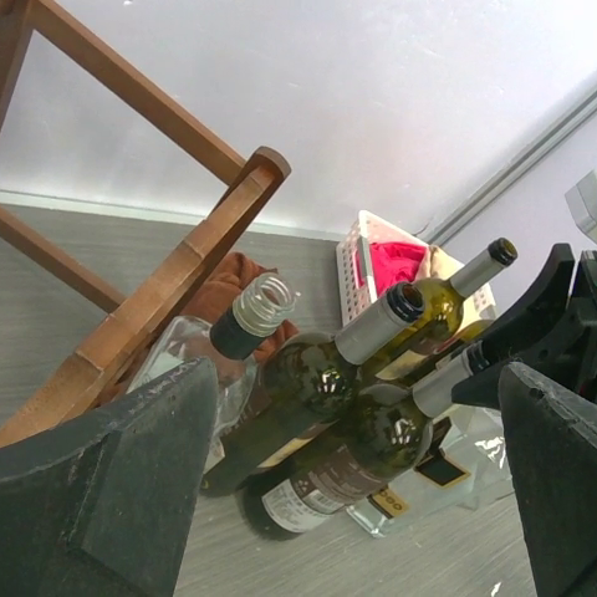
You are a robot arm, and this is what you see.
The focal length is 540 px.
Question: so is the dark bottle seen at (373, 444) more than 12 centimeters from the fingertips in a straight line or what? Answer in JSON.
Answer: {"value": true}

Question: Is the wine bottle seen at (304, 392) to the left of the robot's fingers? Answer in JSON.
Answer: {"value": true}

